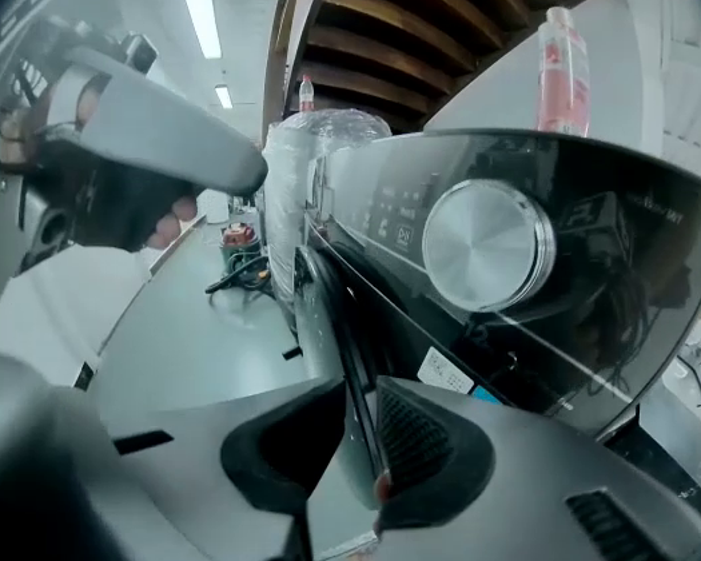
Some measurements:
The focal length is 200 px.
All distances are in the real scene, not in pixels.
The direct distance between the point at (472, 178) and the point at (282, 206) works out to 86.5 cm.
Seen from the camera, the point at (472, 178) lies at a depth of 9.1 cm.
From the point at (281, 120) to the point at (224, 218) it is 255.9 cm.
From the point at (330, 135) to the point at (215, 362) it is 118.8 cm.
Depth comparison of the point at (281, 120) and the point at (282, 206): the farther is the point at (281, 120).
